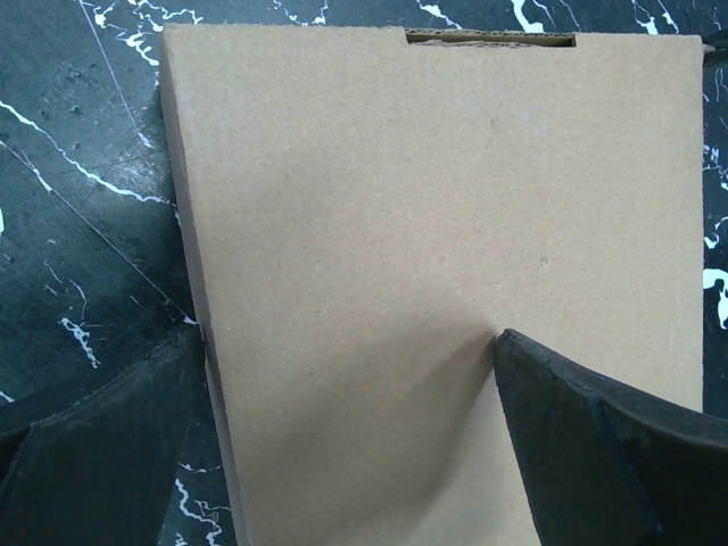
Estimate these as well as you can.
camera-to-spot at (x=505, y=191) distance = 14.6cm.
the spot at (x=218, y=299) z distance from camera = 11.5cm.
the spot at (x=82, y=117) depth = 15.5cm.
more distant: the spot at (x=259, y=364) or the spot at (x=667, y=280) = The spot at (x=667, y=280).
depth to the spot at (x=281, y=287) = 12.1cm.
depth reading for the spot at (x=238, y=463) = 12.2cm.
